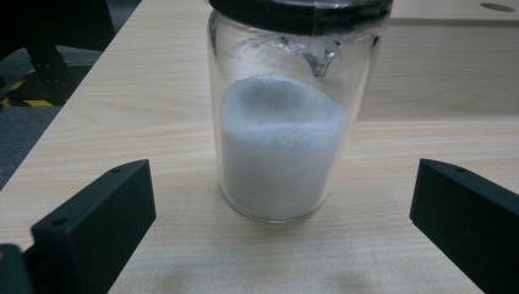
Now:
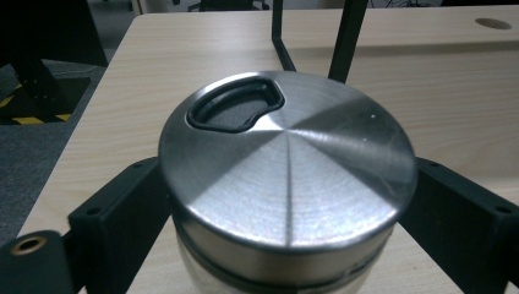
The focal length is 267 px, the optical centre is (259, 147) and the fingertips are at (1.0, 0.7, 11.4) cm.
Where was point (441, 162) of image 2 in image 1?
[439, 100]
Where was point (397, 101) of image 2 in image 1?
[401, 56]
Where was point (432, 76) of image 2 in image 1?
[437, 41]
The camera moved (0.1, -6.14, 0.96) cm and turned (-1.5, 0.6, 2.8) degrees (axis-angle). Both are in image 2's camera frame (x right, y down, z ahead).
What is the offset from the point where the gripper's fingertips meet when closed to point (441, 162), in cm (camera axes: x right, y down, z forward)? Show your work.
Match in image 1: (439, 100)
Lens distortion: small
With the camera's turn undone = (439, 100) rotated by (1.5, -0.6, -2.8) degrees = (433, 84)
Disparity in y = 84 - 162 = -78 px
Pixels from centre = 84 - 147 = -63 px
Depth = (focal length * move down - pixels from centre * move ahead) / disparity = (267 * (-6.14) - (-63) * 0.96) / (-78) = (-1639.38 - (-60.48)) / (-78) = -1578.9 / (-78) = 20.2 cm
Right of the camera ~ 13.9 cm
Down from the camera ~ 1.1 cm
Offset = (right, down, depth) - fingertips = (13.9, 1.1, 20.2) - (1.0, 0.7, 11.4) = (12.9, 0.4, 8.8) cm
Between the fingers? no
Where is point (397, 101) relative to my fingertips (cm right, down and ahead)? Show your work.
Match in image 1: (401, 56)
Lens distortion: small
With the camera's turn undone = (401, 56) rotated by (1.5, -0.6, -2.8) degrees = (394, 42)
Disparity in y = 42 - 101 = -59 px
Pixels from centre = 42 - 147 = -105 px
Depth = (focal length * move down - pixels from centre * move ahead) / disparity = (267 * (-6.14) - (-105) * 0.96) / (-59) = (-1639.38 - (-100.8)) / (-59) = -1538.58 / (-59) = 26.1 cm
Right of the camera ~ 13.6 cm
Down from the camera ~ -4.6 cm
Offset = (right, down, depth) - fingertips = (13.6, -4.6, 26.1) - (1.0, 0.7, 11.4) = (12.6, -5.3, 14.7) cm
Between the fingers? no
